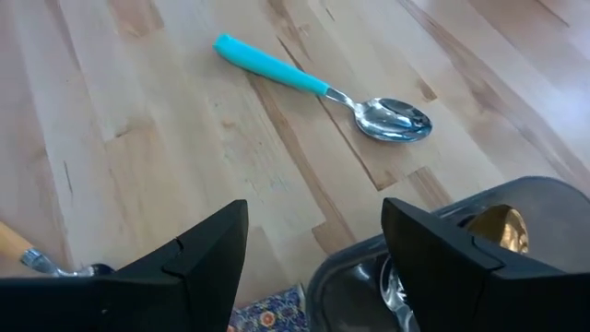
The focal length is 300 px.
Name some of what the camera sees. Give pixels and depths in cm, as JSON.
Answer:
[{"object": "teal-handled spoon", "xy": [317, 88], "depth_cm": 24.4}]

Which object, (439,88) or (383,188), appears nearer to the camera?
(383,188)

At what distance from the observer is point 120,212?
0.23 metres

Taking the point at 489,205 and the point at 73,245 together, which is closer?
the point at 489,205

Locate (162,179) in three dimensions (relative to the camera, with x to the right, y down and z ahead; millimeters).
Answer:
(-102, 12, 236)

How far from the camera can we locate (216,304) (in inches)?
2.94

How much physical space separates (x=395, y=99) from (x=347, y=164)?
0.07 metres

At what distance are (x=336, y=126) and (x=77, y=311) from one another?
22.3cm

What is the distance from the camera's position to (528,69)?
253 mm

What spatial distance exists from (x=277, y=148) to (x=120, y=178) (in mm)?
127

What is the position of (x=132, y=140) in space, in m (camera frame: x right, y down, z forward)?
(-0.133, -0.019, 0.249)

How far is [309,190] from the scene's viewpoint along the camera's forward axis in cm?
22.7

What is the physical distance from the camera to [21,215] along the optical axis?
0.760 ft

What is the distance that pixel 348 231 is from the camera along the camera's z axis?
21.5 centimetres

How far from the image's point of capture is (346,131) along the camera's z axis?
0.24 meters

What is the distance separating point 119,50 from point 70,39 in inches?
2.16

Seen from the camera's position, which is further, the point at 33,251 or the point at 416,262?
the point at 33,251

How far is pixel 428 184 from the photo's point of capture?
0.733 feet
